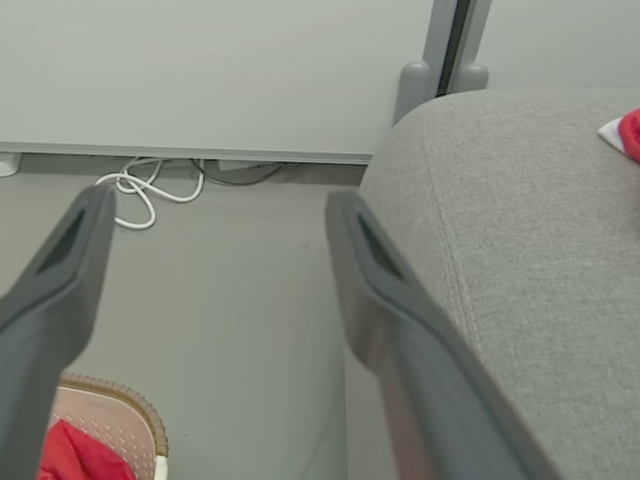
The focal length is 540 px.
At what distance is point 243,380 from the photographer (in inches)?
25.38

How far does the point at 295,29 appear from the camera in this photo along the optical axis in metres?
0.708

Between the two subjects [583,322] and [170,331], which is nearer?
[583,322]

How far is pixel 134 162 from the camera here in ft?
2.986

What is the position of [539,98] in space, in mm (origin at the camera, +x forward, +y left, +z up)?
(465, -179, 118)

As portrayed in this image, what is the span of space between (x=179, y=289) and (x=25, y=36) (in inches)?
17.01

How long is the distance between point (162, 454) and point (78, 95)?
581mm

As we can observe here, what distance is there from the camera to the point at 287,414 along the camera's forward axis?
622mm

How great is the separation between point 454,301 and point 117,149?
680mm

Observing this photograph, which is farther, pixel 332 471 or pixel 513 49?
pixel 513 49

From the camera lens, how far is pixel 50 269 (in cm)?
7.9

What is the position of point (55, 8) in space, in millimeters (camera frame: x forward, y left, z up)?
(665, 367, 322)

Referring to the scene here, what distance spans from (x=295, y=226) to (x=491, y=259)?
1.755 ft

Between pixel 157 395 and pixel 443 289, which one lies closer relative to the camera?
pixel 443 289

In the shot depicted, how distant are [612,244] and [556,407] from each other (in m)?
0.108

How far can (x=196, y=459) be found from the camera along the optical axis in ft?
1.879

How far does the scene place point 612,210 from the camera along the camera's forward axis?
1.122ft

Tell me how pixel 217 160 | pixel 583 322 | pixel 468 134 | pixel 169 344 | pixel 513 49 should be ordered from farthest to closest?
pixel 217 160, pixel 513 49, pixel 169 344, pixel 468 134, pixel 583 322

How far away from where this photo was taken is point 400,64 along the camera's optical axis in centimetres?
75.2

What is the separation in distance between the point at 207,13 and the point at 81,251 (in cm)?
68.6

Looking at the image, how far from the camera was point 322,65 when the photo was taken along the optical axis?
0.748 meters

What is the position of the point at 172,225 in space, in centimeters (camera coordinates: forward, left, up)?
(82.2, 23.2, 2.1)

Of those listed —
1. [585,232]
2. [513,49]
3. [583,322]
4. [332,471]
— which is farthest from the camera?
[513,49]
